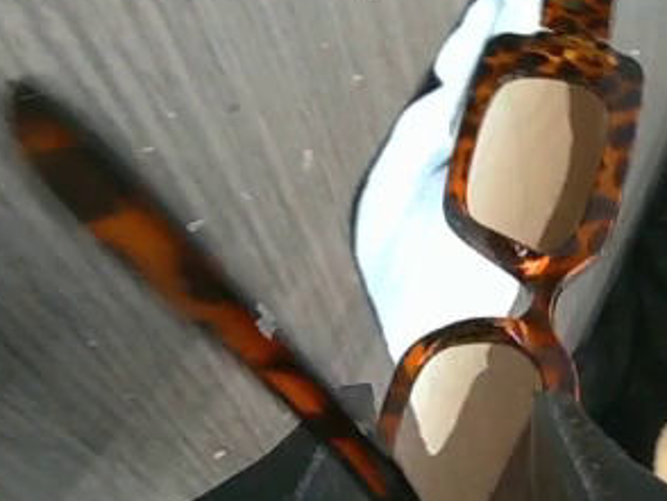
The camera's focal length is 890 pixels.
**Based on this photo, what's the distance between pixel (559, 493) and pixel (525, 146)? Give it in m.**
about 0.131 m

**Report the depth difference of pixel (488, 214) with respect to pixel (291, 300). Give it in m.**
about 0.037 m

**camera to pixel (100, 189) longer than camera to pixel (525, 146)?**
no

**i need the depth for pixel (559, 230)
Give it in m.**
about 0.213 m

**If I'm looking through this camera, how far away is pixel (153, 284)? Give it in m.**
about 0.143 m

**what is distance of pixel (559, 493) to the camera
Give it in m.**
about 0.112 m

